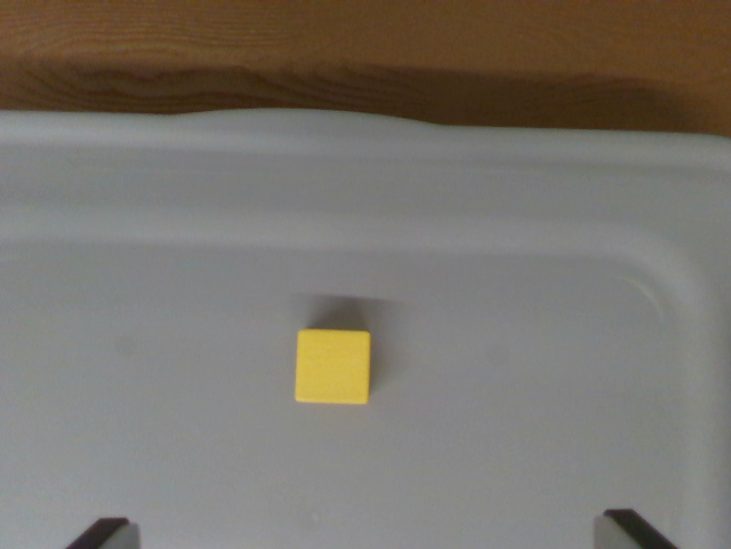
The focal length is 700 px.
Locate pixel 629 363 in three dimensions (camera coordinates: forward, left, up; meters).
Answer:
(0.470, -0.174, -0.054)

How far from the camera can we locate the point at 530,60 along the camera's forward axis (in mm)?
488

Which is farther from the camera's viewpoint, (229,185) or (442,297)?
(442,297)

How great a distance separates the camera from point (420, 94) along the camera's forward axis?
0.487 meters

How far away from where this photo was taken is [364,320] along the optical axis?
18.40 inches

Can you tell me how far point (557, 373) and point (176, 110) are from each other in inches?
12.49

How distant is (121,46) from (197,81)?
5.6 cm

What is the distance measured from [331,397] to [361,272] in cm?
9.4

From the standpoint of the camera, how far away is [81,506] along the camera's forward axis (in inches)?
17.89

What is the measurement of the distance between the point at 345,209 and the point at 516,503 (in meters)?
0.225

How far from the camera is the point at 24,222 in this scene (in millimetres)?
465

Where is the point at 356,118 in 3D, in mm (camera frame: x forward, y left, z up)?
(360, 7, 84)

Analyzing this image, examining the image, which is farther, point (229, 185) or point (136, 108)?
point (136, 108)

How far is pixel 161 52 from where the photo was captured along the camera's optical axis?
484 millimetres

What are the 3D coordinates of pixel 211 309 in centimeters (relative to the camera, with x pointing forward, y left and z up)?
(46.6, 10.6, -1.8)

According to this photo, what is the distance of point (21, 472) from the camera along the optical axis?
1.495 feet

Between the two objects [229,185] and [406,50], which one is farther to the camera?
[406,50]

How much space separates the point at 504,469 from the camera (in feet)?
1.515

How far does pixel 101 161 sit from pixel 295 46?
6.71 inches

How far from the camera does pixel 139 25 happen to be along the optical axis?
48.4 centimetres

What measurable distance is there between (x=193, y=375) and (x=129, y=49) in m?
0.227
